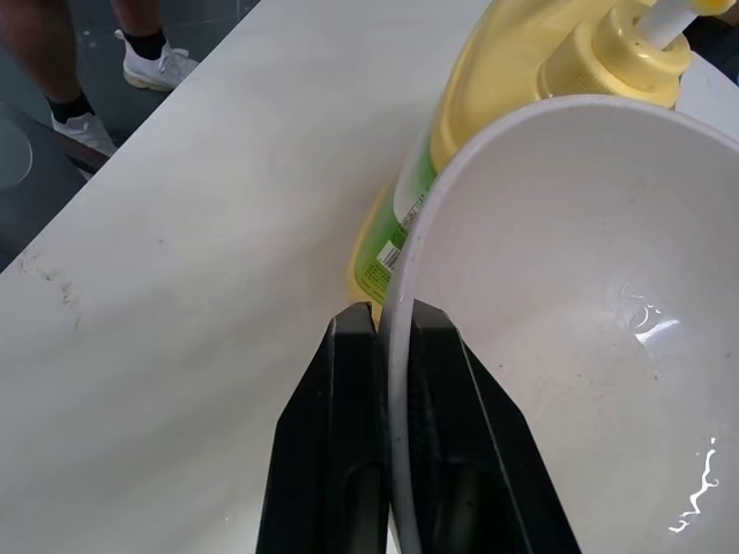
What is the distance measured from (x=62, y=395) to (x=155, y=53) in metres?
0.99

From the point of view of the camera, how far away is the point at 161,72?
1.00 m

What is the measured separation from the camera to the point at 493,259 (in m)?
0.13

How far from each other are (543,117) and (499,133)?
0.051 feet

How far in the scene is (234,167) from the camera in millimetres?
277

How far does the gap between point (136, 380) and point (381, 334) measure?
182 mm

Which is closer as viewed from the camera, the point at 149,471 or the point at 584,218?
the point at 584,218

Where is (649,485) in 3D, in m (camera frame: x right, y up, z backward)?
(0.084, -0.062, -0.132)

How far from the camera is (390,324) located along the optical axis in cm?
7.4

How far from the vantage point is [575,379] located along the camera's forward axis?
0.14m

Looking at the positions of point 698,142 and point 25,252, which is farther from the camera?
point 25,252

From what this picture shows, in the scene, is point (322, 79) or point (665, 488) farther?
point (322, 79)

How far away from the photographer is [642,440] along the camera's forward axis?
13.6cm

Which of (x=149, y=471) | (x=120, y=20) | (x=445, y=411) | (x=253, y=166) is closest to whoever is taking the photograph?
(x=445, y=411)

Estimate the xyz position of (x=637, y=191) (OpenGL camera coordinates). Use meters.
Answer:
(0.077, 0.024, -0.127)

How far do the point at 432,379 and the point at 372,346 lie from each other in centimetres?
1.1

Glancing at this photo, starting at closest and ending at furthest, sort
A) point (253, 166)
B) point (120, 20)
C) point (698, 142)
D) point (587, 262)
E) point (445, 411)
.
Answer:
point (445, 411) < point (698, 142) < point (587, 262) < point (253, 166) < point (120, 20)

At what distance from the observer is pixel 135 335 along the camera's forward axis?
0.23 m

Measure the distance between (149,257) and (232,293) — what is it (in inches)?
1.84

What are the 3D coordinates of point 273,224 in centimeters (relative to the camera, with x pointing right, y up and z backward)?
(-5.4, 3.1, -27.3)

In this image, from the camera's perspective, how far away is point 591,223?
13.3 cm

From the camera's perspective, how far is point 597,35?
0.399 feet

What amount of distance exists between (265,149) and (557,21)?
190mm
